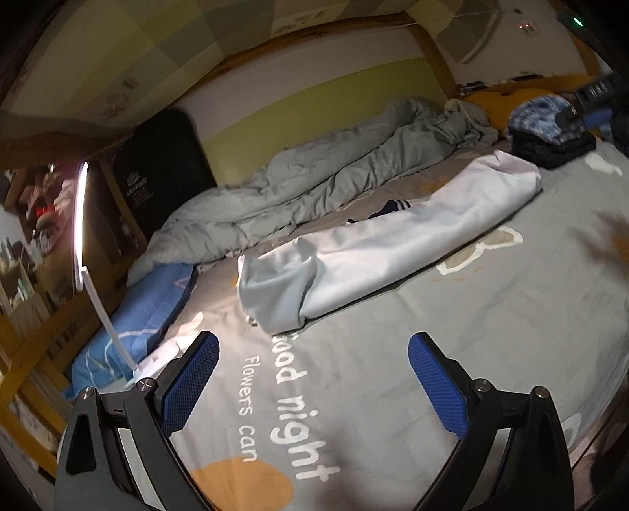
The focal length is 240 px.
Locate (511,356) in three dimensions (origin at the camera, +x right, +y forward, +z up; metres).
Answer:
(0.172, 0.147, -0.079)

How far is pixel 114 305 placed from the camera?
0.732 metres

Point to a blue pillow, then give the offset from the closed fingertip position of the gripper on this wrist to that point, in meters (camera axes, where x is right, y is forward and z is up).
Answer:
[134, 334], offset (-0.414, 0.296, -0.125)

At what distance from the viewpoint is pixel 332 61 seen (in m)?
0.965

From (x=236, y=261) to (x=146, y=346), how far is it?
1.513ft

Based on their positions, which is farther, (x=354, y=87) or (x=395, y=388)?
(x=354, y=87)

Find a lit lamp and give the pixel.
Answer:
(79, 220)

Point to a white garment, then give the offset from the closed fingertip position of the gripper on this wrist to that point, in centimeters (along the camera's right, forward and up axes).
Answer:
[377, 244], offset (9.5, 22.3, 6.6)

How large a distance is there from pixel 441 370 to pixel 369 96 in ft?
4.555

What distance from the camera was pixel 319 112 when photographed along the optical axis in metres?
1.064

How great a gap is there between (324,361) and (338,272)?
0.455ft

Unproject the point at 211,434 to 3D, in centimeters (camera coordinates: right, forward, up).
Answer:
(-11.7, 20.9, -19.3)

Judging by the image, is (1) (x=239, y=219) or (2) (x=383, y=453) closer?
(2) (x=383, y=453)

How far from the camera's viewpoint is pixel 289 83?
99.3cm

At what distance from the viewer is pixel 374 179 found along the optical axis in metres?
0.805

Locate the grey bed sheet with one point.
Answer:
[452,354]

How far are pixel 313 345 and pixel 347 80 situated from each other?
1.322 metres

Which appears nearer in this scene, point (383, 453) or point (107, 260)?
point (383, 453)

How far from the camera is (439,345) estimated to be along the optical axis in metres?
0.205

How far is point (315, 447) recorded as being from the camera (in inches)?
6.56

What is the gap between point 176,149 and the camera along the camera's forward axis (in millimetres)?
965
